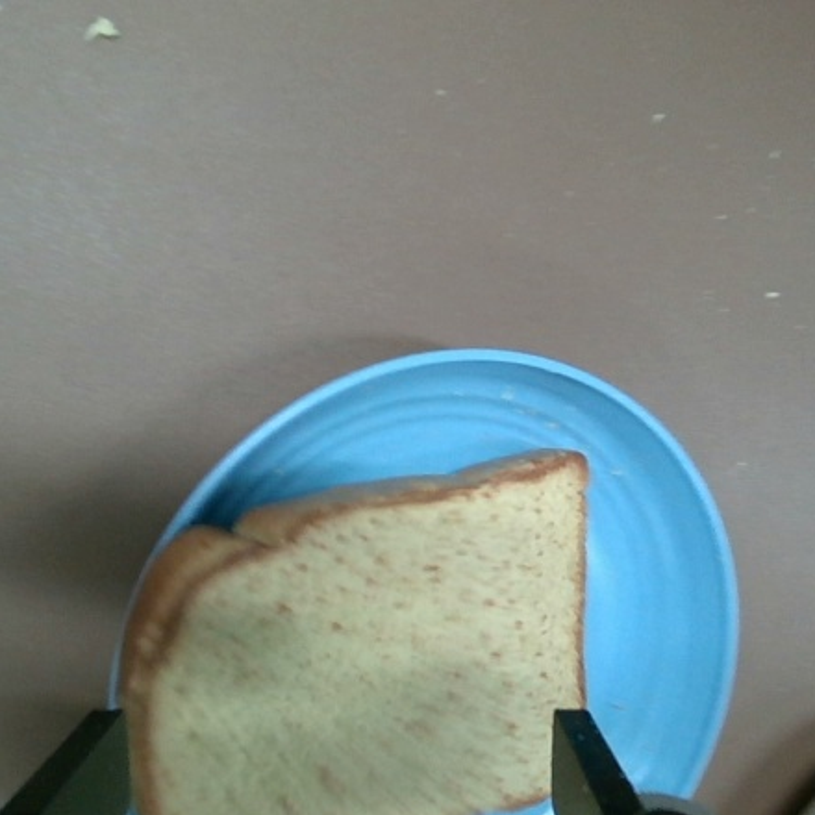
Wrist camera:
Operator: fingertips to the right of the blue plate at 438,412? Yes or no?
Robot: no
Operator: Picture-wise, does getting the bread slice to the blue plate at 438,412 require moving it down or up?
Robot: up
